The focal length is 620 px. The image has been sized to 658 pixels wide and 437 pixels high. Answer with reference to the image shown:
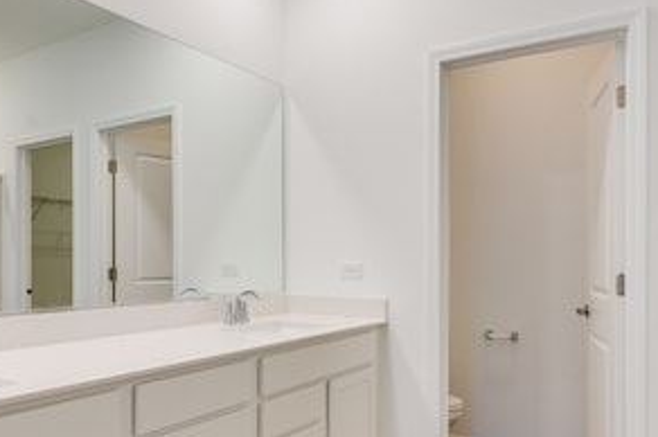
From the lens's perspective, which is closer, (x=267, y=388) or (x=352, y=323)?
(x=267, y=388)

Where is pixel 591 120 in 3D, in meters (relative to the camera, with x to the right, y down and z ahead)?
(1.19, -0.43, 2.99)

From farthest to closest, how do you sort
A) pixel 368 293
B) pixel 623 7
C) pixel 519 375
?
pixel 519 375
pixel 368 293
pixel 623 7

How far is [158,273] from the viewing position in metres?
2.40

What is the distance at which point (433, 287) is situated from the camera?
8.54 feet

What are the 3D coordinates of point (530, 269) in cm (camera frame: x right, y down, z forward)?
(111, 30, 350)

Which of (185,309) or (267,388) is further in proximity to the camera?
(185,309)

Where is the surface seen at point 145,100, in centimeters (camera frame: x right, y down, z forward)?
(-71, -44, 236)

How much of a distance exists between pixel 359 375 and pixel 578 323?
146 cm

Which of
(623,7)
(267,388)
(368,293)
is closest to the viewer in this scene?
(267,388)

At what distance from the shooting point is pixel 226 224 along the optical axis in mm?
2779

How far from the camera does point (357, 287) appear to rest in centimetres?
281

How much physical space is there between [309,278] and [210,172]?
0.68 meters

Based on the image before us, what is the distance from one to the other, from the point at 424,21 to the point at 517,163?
46.7 inches

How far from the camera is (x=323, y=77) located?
298cm

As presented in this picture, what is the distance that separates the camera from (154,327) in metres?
2.30

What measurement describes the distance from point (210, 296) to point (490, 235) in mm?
1780

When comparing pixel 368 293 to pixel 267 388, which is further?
pixel 368 293

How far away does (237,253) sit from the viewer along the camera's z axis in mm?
2798

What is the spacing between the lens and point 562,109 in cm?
349

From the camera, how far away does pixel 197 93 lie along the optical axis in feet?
8.57

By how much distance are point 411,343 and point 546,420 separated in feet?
4.04

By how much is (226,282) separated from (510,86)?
201cm
